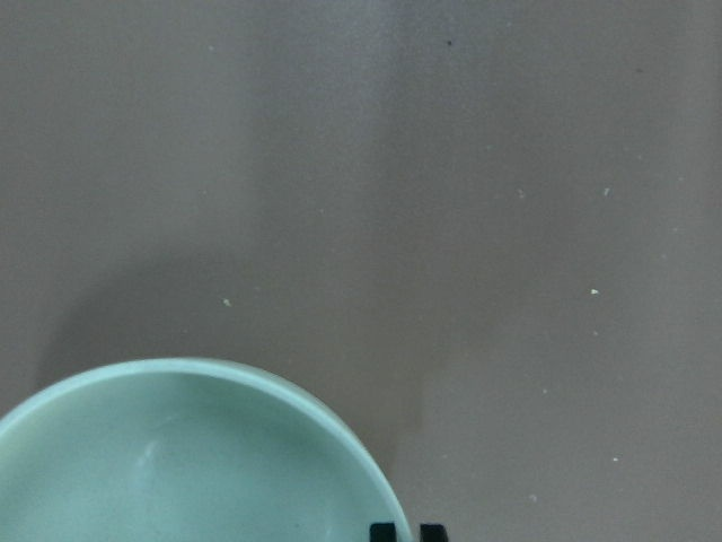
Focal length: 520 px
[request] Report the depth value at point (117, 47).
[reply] From the lens, point (117, 47) is about 7.4 inches away.
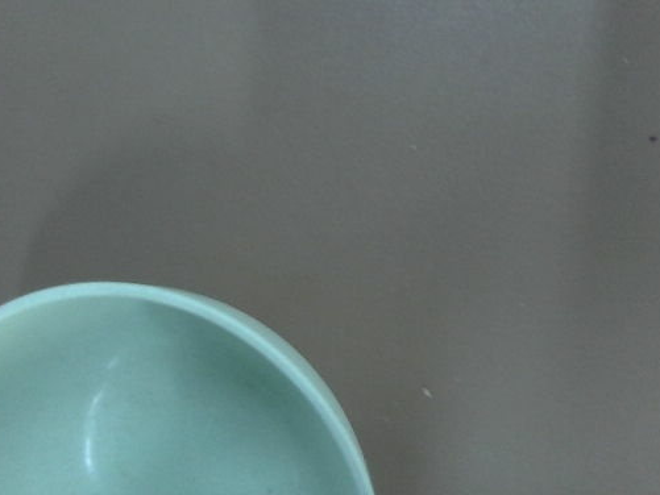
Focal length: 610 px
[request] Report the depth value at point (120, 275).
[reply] From the lens, point (120, 275) is about 9.4 inches away.
